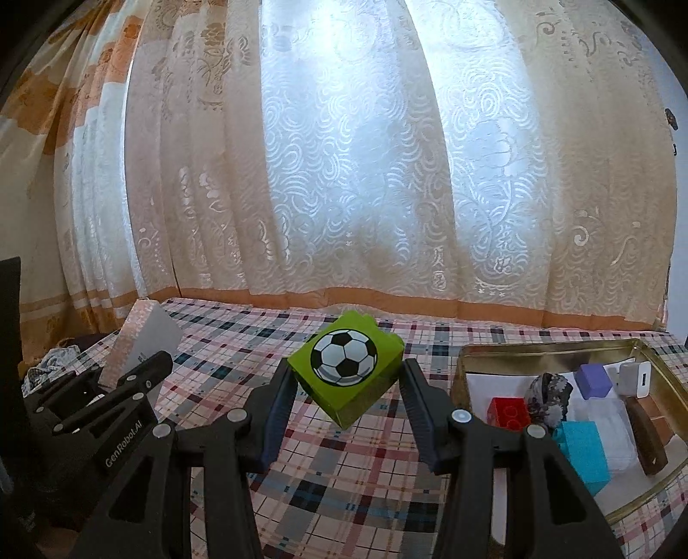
the spot at [344, 193] distance from viewpoint: 0.390 metres
camera-to-spot at [346, 161] distance: 0.369 metres
the spot at [136, 280] distance from viewpoint: 0.524 metres
range the spot at [242, 133] to the spot at [233, 470]: 0.440 metres
camera range gap the spot at [242, 133] over the spot at [233, 470]: 0.286 metres
nearest to cam (the spot at [460, 413]|the spot at [284, 389]): The spot at [460, 413]
